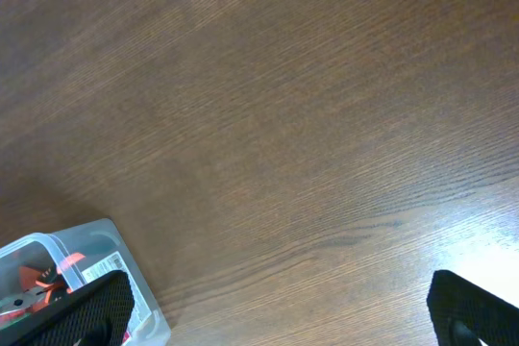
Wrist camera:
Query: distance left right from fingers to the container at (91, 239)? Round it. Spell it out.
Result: Left nineteen centimetres
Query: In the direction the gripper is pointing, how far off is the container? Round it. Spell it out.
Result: Nineteen centimetres
